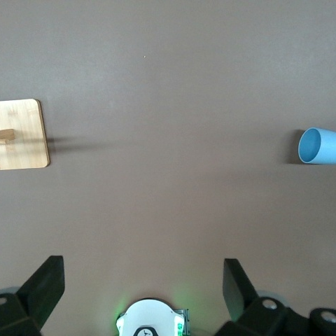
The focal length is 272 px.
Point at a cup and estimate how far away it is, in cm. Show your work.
Position in the image: (330, 146)
Edges: (330, 130), (330, 164)
Apparent size = 164 - 130 = 34 px
Physical size: about 7.2 cm
Depth = focal length * physical size / apparent size = 272 * 7.2 / 34 = 57.6 cm
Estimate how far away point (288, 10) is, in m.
0.565
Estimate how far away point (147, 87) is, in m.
0.610
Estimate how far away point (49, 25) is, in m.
0.584
